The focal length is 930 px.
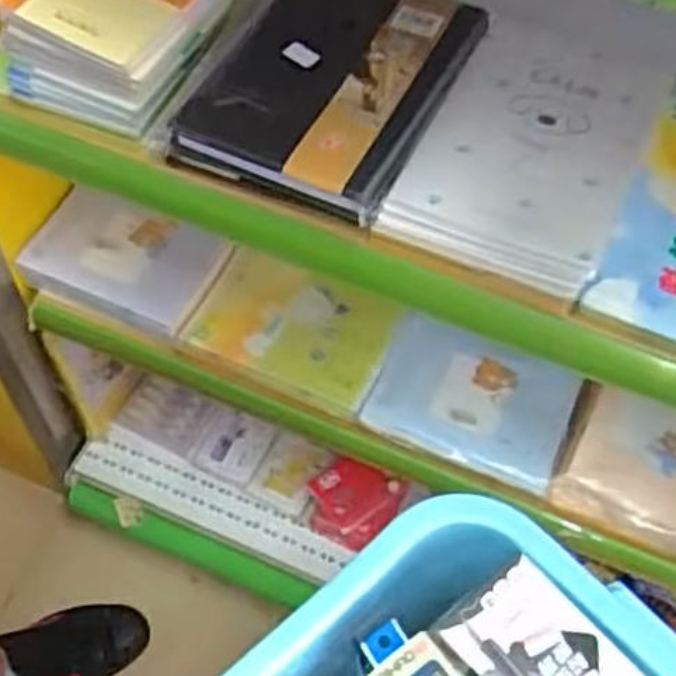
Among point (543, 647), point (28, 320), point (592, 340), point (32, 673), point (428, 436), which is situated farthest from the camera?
point (32, 673)

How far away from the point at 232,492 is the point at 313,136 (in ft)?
2.16

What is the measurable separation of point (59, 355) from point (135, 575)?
15.02 inches

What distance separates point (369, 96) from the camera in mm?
623

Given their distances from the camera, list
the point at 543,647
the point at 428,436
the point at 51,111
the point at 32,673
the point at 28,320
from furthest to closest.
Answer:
the point at 32,673, the point at 28,320, the point at 428,436, the point at 51,111, the point at 543,647

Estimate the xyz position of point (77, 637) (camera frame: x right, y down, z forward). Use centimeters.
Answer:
(-32.9, 37.9, 118.2)

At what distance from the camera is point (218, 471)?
1176 mm

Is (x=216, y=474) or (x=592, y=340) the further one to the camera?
(x=216, y=474)

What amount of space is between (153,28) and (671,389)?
1.350 ft

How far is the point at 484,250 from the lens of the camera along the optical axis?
23.42 inches

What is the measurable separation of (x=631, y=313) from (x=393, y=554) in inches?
8.36

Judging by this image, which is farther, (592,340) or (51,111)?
(51,111)

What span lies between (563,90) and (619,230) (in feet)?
0.38

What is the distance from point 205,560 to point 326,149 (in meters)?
0.75

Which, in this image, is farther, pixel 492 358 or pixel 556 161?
pixel 492 358

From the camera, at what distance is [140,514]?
3.826 ft

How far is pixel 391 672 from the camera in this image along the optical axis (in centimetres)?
52.6

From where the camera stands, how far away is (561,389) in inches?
33.89

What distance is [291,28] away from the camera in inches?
26.08

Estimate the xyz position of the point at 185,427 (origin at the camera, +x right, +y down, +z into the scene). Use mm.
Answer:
(-196, 115, 1204)

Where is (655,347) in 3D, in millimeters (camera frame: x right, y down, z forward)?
(200, 6, 586)

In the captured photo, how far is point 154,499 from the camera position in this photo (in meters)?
1.17

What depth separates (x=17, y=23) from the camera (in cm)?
61.7
